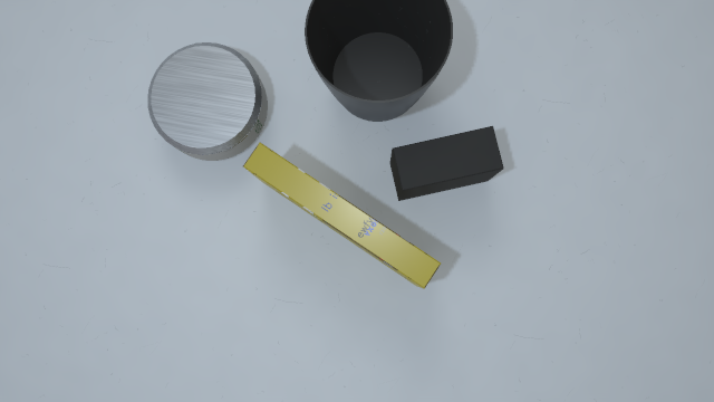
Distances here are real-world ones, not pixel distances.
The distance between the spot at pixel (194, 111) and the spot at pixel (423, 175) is 174 mm.
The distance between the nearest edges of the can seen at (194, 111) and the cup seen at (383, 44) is 48 mm.
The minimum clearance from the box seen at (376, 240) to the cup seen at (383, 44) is 54 mm.
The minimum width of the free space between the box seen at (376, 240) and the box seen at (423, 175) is 27 mm.
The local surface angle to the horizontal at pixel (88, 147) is 0°.
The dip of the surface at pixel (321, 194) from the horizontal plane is 0°.
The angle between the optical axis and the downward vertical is 7°.
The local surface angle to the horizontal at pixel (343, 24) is 82°.
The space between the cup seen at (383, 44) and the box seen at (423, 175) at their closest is 25 mm.
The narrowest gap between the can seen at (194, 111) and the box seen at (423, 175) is 102 mm.
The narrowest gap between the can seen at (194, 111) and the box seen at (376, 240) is 23 mm.
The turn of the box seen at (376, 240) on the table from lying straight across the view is 34°.
